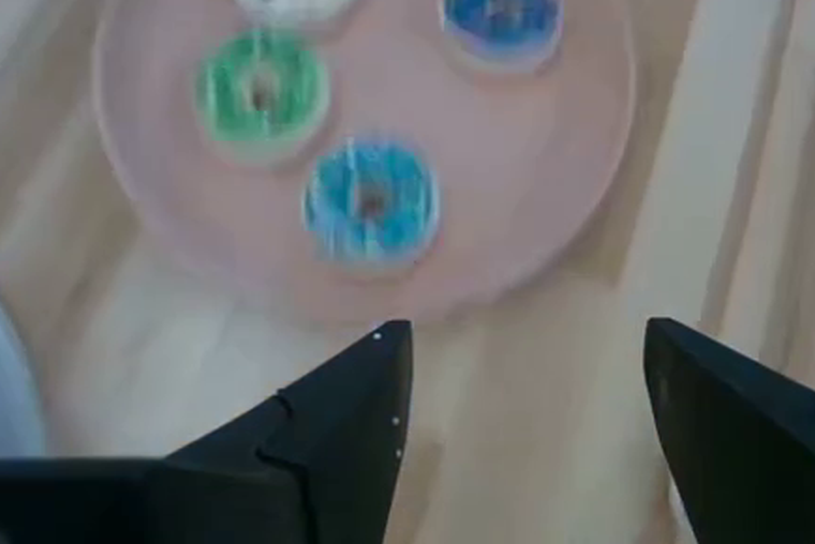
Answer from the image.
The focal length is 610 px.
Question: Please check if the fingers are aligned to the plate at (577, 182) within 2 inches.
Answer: Yep

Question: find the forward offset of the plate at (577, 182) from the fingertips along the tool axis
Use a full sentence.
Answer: For the fingertips to be even with the plate at (577, 182), the arm must advance 122 millimeters.

